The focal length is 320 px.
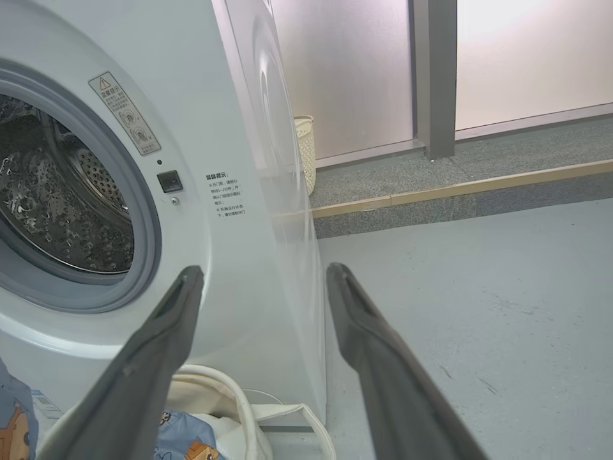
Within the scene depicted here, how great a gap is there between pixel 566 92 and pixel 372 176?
71.0 centimetres

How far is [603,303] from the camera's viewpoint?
2.260 feet

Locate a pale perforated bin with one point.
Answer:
(306,151)

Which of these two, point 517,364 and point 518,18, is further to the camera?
point 518,18

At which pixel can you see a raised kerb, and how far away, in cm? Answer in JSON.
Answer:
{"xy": [495, 185], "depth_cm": 99.2}

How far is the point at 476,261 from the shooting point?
86.9 cm

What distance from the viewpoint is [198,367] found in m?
0.44

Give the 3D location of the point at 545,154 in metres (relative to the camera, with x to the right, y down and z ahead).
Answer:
(0.724, -0.231, 1.045)

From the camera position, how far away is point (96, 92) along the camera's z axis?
0.905 feet

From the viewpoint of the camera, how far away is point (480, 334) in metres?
0.68

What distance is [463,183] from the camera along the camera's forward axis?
1003 mm

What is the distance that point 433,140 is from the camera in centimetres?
116.7

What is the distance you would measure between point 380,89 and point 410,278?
74.6 cm

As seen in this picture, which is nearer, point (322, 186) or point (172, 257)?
point (172, 257)

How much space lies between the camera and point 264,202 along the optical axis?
0.32 metres

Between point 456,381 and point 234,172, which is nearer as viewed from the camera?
point 234,172

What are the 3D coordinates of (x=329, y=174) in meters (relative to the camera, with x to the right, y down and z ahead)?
(0.087, -0.217, 1.270)

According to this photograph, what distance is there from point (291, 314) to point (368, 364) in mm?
323

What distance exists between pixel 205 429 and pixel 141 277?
238 millimetres
